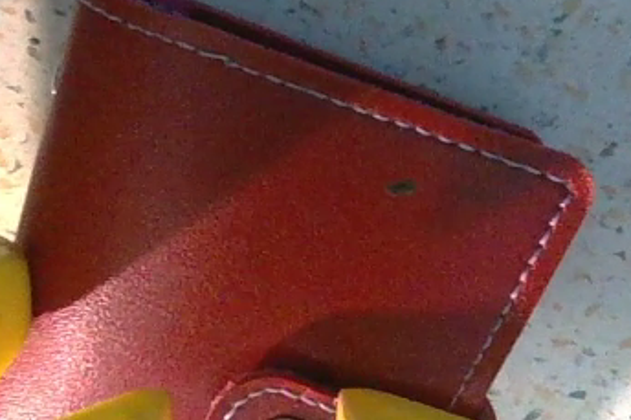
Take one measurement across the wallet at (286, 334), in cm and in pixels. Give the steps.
Actual size ≈ 7.5 cm
Endpoints: (21, 232), (490, 413)
Size in the image = sqrt((490 - 21)^2 + (413 - 232)^2) = 503 px
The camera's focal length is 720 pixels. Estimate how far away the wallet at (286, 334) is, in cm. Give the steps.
Distance from the camera = focal length * actual size / size in the image = 720 * 7.5 / 503 = 10.7 cm
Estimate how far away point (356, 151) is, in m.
0.093
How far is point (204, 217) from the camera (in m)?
0.099
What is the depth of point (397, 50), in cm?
10.8
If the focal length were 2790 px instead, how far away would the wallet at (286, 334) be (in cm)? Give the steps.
Distance from the camera = focal length * actual size / size in the image = 2790 * 7.5 / 503 = 41.6 cm
